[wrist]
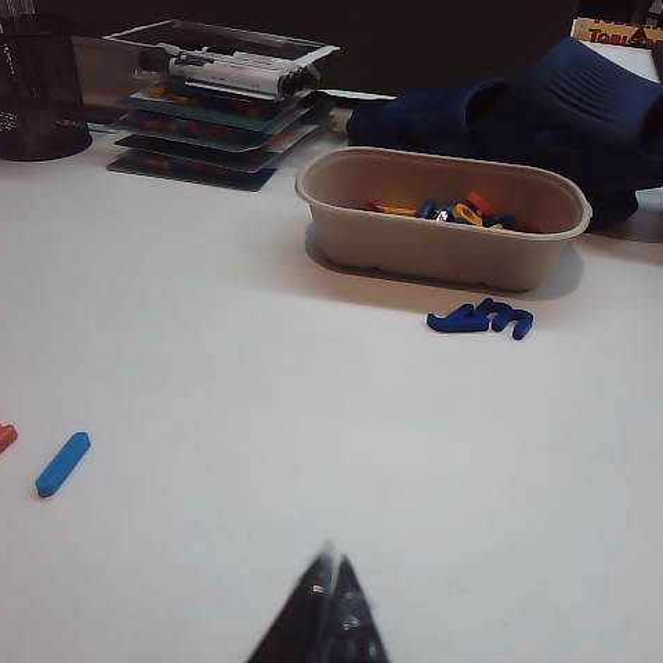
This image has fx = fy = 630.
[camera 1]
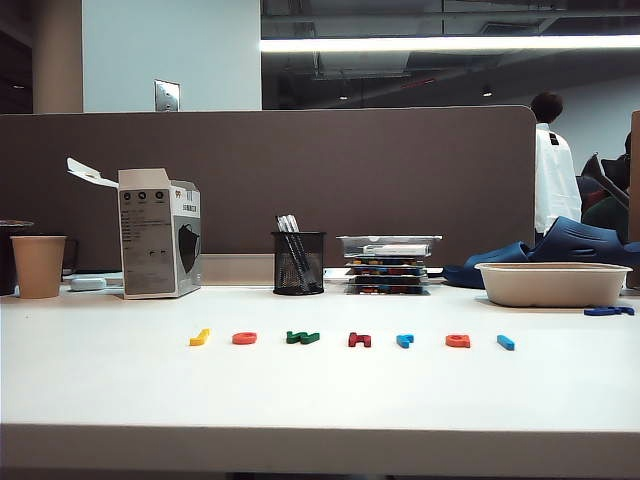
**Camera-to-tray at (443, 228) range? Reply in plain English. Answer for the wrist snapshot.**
It's roughly 14.7in from the lens.

